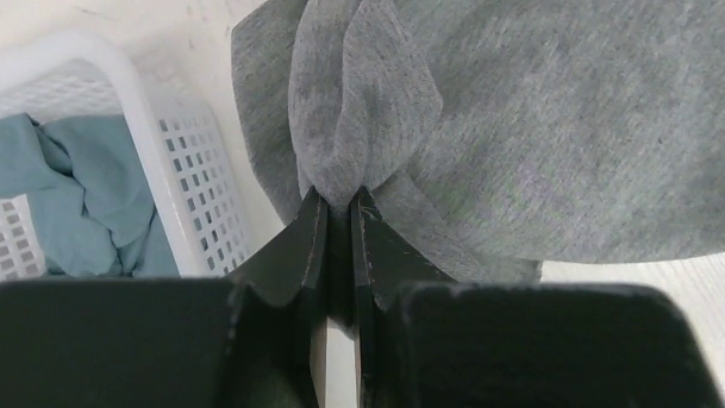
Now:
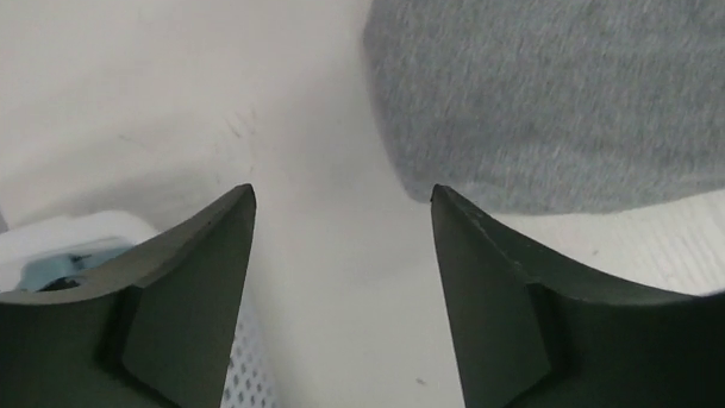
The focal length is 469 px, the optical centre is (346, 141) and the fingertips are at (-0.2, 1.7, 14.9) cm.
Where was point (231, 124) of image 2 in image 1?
out of view
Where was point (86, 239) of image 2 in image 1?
[44, 69]
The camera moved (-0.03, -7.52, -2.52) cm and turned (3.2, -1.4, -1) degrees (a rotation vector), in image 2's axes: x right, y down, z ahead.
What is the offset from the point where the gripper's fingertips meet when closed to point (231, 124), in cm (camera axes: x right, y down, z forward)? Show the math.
Same point in image 1: out of view, so can't triangulate
Estimated depth ≈ 32.9 cm
Right of the camera = (x - centre x) · depth / focal length = (231 - 346) · 32.9 / 469 = -8.1 cm
Down from the camera = (y - centre y) · depth / focal length = (124 - 141) · 32.9 / 469 = -1.2 cm
Offset = (right, down, depth) - fingertips = (-8.1, -1.2, 32.9) - (-0.2, 1.7, 14.9) = (-7.9, -2.9, 18.0) cm
Would the fingertips close on that exact spot? no
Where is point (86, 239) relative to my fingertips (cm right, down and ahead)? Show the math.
Same point in image 1: (44, 69)
Lens distortion: small
With the camera's turn undone = (44, 69) rotated by (-3.2, 1.4, 1) degrees = (63, 91)
Shift in y = 91 - 239 = -148 px
Pixels from centre = 91 - 141 = -50 px
Depth = (focal length · move down - pixels from centre · move ahead) / shift = (469 · (-7.52) - (-50) · (-2.52)) / (-148) = (-3526.88 - 126) / (-148) = -3652.88 / (-148) = 24.7 cm
Right of the camera ≈ -13.9 cm
Down from the camera ≈ 5.2 cm
Offset = (right, down, depth) - fingertips = (-13.9, 5.2, 24.7) - (-0.2, 1.7, 14.9) = (-13.7, 3.5, 9.8) cm
Would the fingertips close on that exact spot? no
